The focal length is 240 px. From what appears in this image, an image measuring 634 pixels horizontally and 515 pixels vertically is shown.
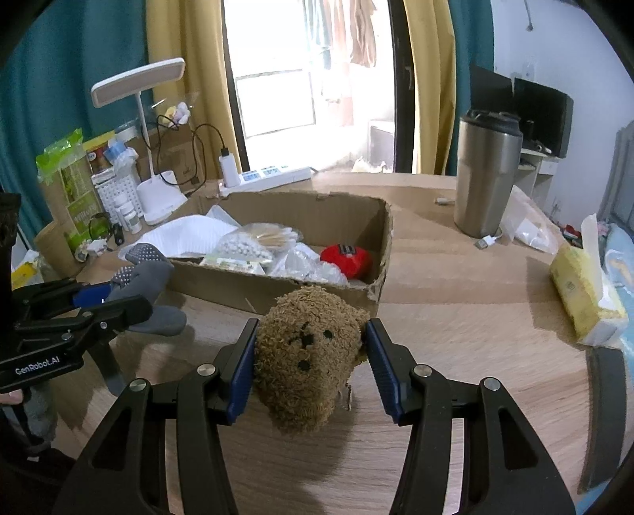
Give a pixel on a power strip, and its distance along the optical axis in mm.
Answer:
(274, 174), 460 mm

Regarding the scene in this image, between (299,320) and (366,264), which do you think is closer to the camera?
(299,320)

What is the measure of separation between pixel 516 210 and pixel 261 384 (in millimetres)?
346

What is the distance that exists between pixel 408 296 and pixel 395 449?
0.147 metres

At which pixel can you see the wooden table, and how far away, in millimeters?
(456,317), 199 millimeters

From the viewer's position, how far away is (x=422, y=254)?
0.274m

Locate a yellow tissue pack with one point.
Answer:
(583, 293)

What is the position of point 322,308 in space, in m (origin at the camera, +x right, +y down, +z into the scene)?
(0.004, 0.023, 0.114)

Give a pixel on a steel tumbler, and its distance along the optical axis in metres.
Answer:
[487, 174], 0.224 metres

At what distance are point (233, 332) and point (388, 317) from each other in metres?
0.146

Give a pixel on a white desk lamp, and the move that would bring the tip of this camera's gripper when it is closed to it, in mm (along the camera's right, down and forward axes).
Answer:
(160, 197), offset (-324, -167, 301)

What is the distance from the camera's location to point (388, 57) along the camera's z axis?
1086 mm

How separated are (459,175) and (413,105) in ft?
3.268

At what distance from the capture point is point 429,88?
2.187ft

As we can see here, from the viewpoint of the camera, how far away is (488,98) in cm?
92.6

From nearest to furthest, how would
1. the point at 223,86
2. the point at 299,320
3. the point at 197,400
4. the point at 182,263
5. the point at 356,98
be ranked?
1. the point at 197,400
2. the point at 299,320
3. the point at 182,263
4. the point at 223,86
5. the point at 356,98

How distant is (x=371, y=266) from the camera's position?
240 millimetres

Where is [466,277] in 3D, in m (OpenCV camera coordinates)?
(0.171, 0.021, 0.234)

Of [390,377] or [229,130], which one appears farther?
[229,130]

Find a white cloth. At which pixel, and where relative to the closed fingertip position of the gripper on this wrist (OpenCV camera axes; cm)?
(186, 236), offset (-14.5, -6.2, 12.1)

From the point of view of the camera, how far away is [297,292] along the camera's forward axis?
0.123 metres

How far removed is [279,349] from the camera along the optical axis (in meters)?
0.100

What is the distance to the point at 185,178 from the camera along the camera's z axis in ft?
1.683
